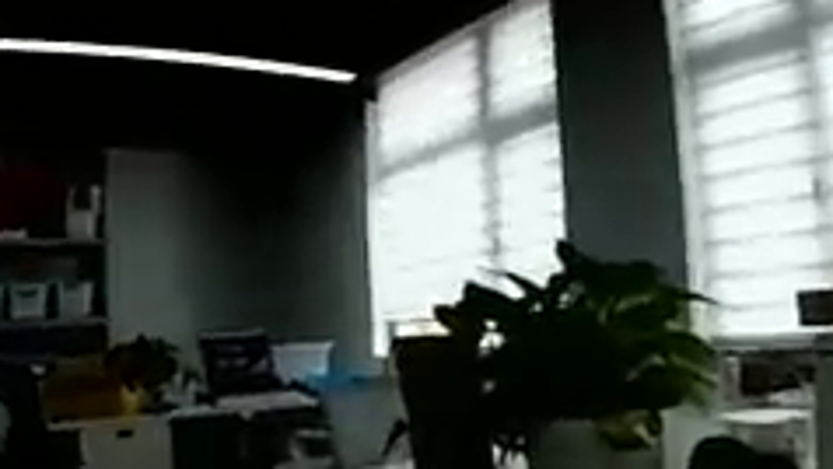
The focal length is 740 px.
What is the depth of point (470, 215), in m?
3.711
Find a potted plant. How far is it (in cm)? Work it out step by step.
Location: (589, 351)
Edge pixels: (492, 428), (696, 335)
Size in the image = sqrt((696 - 492)^2 + (428 - 335)^2) = 224 px
Physical size: about 30.7 cm
Distance from the camera = focal length * physical size / size in the image = 740 * 30.7 / 224 = 101.4 cm
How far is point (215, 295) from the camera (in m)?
4.917
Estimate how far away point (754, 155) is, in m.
2.506
